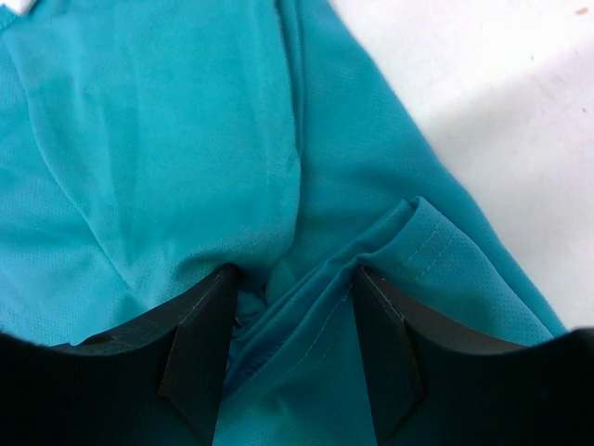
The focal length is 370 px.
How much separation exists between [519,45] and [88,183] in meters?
0.194

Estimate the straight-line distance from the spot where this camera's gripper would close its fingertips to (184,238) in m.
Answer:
0.045

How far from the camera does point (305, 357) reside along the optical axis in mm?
140

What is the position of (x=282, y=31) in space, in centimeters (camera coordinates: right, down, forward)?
(-0.5, -8.3, 15.8)

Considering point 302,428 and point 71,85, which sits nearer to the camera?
point 302,428

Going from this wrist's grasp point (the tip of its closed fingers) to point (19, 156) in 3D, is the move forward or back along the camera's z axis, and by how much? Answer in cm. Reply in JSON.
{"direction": "forward", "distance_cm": 2.5}

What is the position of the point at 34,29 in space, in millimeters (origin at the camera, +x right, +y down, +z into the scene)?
(-130, -96, 180)

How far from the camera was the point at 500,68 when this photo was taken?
0.150m

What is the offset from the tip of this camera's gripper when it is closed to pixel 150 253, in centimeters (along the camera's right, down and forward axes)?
(-5.8, -0.5, 0.5)

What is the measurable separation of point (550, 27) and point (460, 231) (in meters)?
0.094

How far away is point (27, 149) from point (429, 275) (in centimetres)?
19.1

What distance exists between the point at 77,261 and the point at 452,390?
166 millimetres

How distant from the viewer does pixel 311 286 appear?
141mm

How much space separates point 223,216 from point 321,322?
0.191 feet

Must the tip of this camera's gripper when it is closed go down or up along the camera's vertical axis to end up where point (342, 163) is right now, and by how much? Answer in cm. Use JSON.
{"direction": "up", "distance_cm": 4.3}

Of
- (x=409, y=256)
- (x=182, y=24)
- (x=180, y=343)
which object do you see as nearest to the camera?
(x=180, y=343)

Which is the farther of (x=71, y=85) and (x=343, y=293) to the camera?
(x=71, y=85)

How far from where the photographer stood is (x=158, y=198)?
0.156 metres

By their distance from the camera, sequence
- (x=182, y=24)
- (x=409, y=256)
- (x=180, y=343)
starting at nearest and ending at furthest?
(x=180, y=343)
(x=409, y=256)
(x=182, y=24)

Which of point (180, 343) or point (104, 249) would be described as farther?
point (104, 249)

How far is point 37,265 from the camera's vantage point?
167mm

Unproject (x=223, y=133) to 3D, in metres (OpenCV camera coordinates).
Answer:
(-0.031, -0.038, 0.156)

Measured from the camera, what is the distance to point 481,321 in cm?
13.1

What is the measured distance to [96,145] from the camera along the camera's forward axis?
0.166m

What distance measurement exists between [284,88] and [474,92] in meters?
0.079

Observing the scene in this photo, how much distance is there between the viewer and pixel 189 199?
153 mm

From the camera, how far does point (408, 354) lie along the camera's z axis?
71 millimetres
